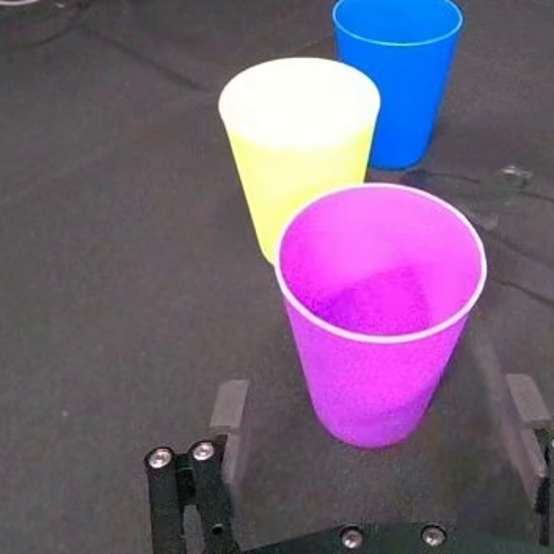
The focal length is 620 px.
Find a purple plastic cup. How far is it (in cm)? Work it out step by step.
Pixel: (382, 269)
Opposite edges: (314, 406), (415, 191)
Apparent size = √((415 − 314)² + (406 − 191)²) = 238 px
Physical size ≈ 8.6 cm
Distance = focal length × physical size / apparent size = 620 × 8.6 / 238 = 22.4 cm
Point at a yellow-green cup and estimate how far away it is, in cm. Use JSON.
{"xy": [297, 115], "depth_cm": 27.4}
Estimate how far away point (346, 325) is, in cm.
24.7
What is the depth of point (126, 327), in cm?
26.7
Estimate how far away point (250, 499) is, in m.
0.214
